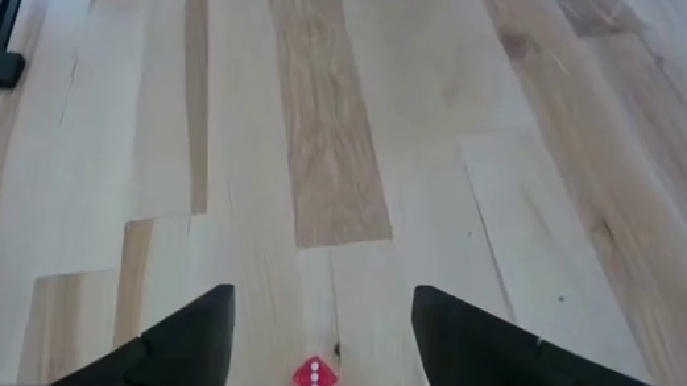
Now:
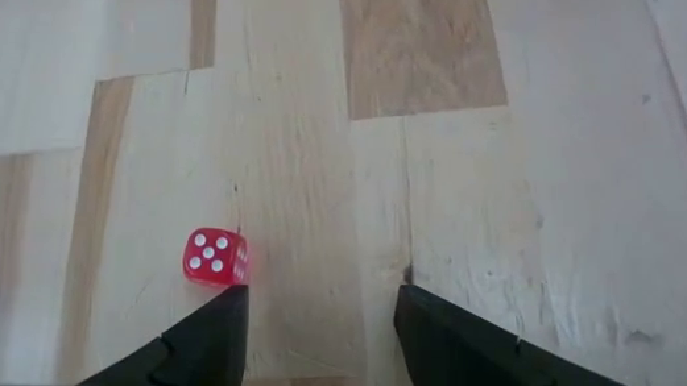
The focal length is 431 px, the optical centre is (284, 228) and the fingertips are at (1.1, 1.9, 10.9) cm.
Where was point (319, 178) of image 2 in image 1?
[279, 290]
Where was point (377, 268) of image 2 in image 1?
[318, 342]
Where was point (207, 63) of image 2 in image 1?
[203, 211]
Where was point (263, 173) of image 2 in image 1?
[243, 286]
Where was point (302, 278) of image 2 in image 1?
[271, 353]
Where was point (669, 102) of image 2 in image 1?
[482, 237]
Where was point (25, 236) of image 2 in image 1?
[79, 334]
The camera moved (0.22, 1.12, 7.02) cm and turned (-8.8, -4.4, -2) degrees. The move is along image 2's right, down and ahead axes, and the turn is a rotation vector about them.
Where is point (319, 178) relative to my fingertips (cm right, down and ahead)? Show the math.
Same point in image 1: (279, 290)
Lens distortion: small
Corrected for the turn = (279, 290) rotated by (8.8, 4.4, 2) degrees = (311, 224)
Shift in y = 224 - 178 = 46 px
Pixels from centre = 224 - 228 = -4 px
Depth = (focal length * move down - pixels from centre * move ahead) / shift = (431 * 1.12 - (-4) * 7.02) / 46 = (482.72 - (-28.08)) / 46 = 510.8 / 46 = 11.1 cm
Right of the camera = (x - centre x) * depth / focal length = (319 - 284) * 11.1 / 431 = 0.9 cm
Down from the camera = (y - centre y) * depth / focal length = (178 - 228) * 11.1 / 431 = -1.3 cm
From the fingertips = (right, down, depth) - fingertips = (0.9, -1.3, 11.1) - (1.1, 1.9, 10.9) = (-0.2, -3.2, 0.2) cm
Would closing now pinch that exact spot? no
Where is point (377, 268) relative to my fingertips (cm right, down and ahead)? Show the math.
Same point in image 1: (318, 342)
Lens distortion: small
Corrected for the turn = (318, 342) rotated by (8.8, 4.4, 2) degrees = (347, 276)
Shift in x = 347 - 377 = -30 px
Pixels from centre = 347 - 284 = 63 px
Depth = (focal length * move right - pixels from centre * move ahead) / shift = (431 * 0.22 - 63 * 7.02) / (-30) = (94.82 - 442.26) / (-30) = -347.44 / (-30) = 11.6 cm
Right of the camera = (x - centre x) * depth / focal length = (377 - 284) * 11.6 / 431 = 2.5 cm
Down from the camera = (y - centre y) * depth / focal length = (268 - 228) * 11.6 / 431 = 1.1 cm
From the fingertips = (right, down, depth) - fingertips = (2.5, 1.1, 11.6) - (1.1, 1.9, 10.9) = (1.4, -0.8, 0.7) cm
Would closing now pinch that exact spot? maybe
